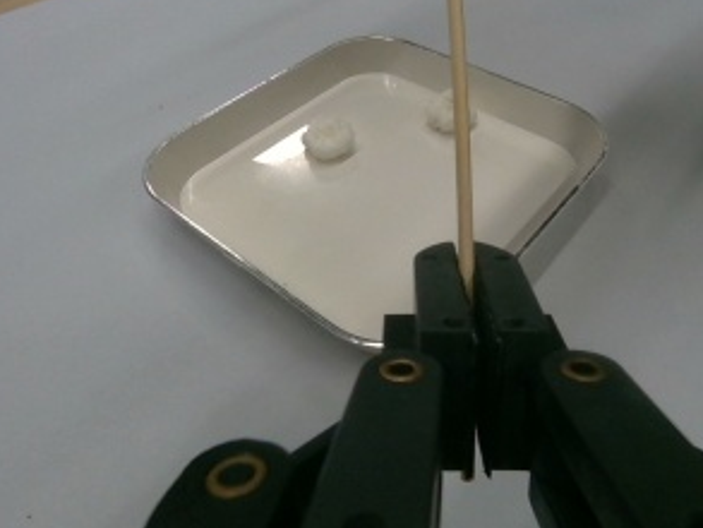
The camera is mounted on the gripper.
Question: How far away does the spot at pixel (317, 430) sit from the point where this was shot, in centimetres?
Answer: 15.7cm

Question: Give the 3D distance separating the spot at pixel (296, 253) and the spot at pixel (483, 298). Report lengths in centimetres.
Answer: 12.6cm

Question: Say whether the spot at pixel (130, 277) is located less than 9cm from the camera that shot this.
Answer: no

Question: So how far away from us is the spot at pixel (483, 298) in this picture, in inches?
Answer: 3.3in

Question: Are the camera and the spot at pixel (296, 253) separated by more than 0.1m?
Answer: yes

